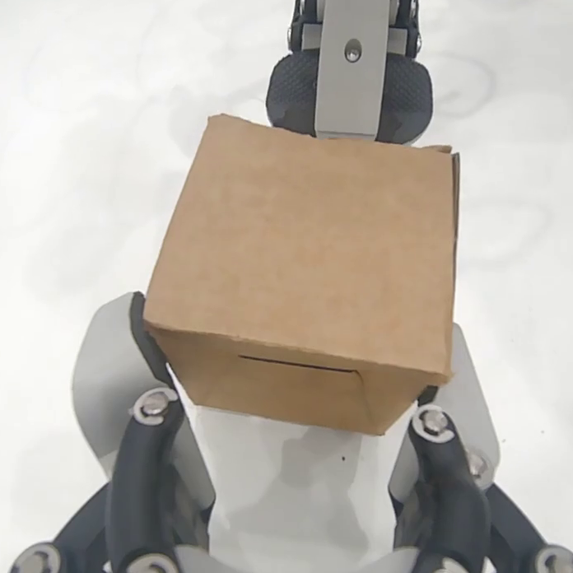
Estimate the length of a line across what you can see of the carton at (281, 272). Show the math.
Real size ≈ 7.6 cm
Opposite edges: (159, 253), (454, 299)
Size in the image = √((454 − 159)² + (299 − 253)²) = 299 px
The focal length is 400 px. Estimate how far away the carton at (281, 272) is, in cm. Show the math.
Distance = focal length × real size / size in the image = 400 × 7.6 / 299 = 10.2 cm
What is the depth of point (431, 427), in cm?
8.4
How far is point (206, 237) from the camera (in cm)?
10.6
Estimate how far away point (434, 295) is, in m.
0.10
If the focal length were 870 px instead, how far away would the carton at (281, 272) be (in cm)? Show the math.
Distance = focal length × real size / size in the image = 870 × 7.6 / 299 = 22.1 cm
